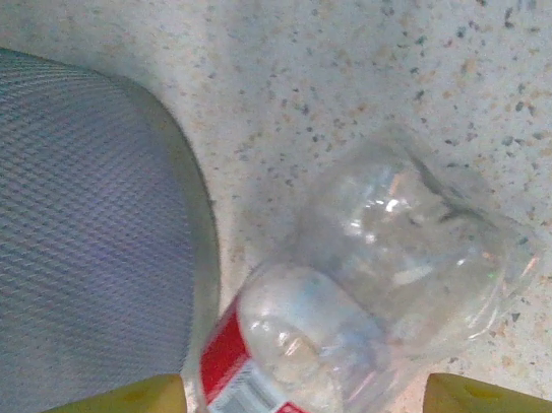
(1) Would swinging the camera right bring the bin @ [72, 224] closer to the middle of the image?
Solution: no
(2) For the longest reach from an image edge to the bottle @ [378, 285], should the arm enter from the left or right edge?
Solution: left
